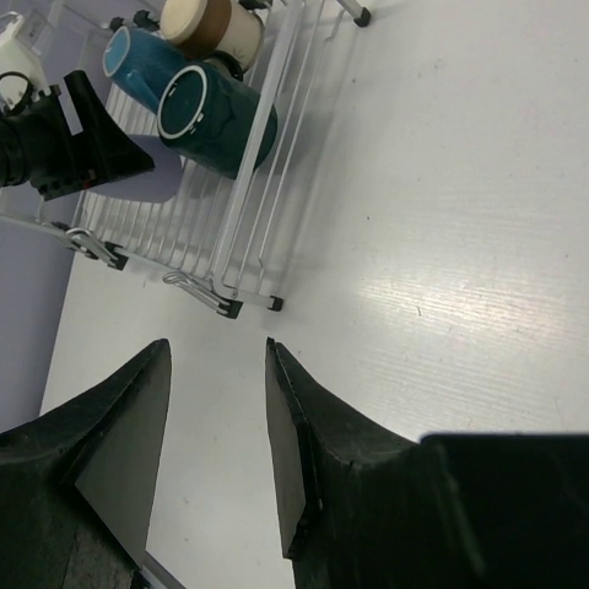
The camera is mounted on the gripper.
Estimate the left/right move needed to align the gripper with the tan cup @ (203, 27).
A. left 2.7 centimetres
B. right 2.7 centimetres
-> A
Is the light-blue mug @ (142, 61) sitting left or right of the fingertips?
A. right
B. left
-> B
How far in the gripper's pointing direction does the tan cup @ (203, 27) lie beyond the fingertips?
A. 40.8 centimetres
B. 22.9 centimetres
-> A
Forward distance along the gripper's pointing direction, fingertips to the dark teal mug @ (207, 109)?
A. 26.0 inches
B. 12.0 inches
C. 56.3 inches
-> B
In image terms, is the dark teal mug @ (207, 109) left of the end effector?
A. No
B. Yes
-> B
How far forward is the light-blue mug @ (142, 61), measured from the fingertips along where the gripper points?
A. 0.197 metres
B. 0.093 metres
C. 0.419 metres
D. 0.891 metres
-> C
